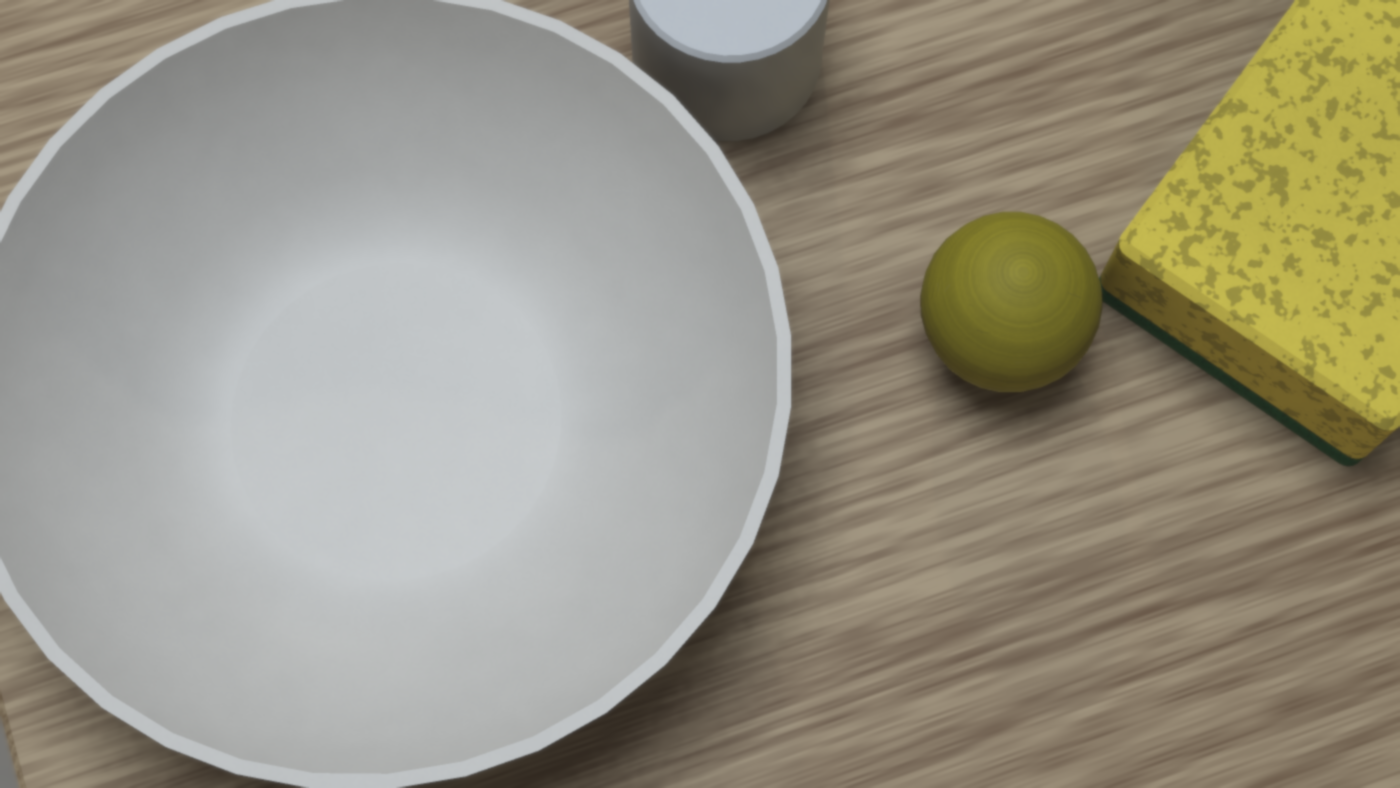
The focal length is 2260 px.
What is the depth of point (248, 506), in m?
0.506
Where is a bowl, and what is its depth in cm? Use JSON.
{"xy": [380, 388], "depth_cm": 51.4}
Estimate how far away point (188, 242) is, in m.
0.514
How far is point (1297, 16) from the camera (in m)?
0.509
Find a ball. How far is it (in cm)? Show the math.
Position in the image: (1011, 301)
Endpoints: (920, 302), (1101, 302)
Size in pixels = 1101 - 920 = 181 px
Real size ≈ 3.9 cm
Distance = focal length × real size / size in pixels = 2260 × 3.9 / 181 = 48.7 cm
